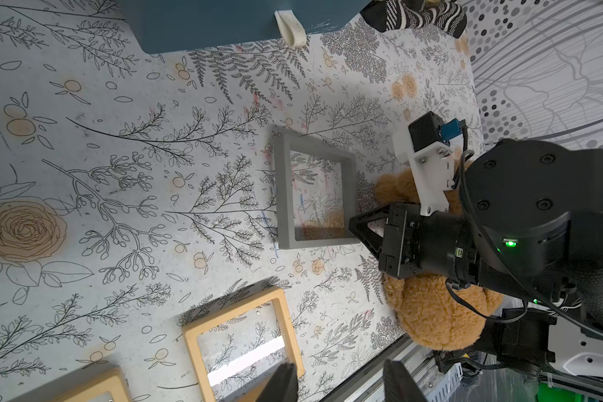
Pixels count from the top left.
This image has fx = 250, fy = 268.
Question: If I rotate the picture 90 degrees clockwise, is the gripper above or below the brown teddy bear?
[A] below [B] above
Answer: B

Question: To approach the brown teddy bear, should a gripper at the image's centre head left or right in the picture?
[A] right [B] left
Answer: A

